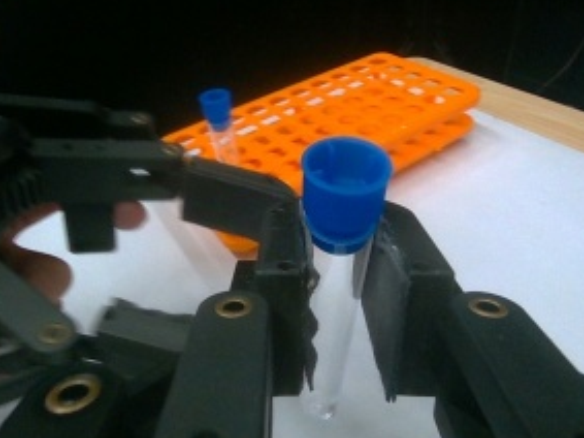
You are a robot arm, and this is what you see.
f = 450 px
range to the spot at 461,306: 6.8 centimeters
distance camera to the spot at 473,228: 30.8 centimeters
camera range to the spot at 450,191: 34.1 centimeters
3D distance between the spot at 461,306 and the spot at 422,186: 29.4 centimeters
the spot at 422,186/the spot at 203,277 closer to camera: the spot at 203,277
viewer distance to the spot at 452,189: 34.2 centimeters
Distance (the spot at 203,277, the spot at 452,189): 19.7 centimeters
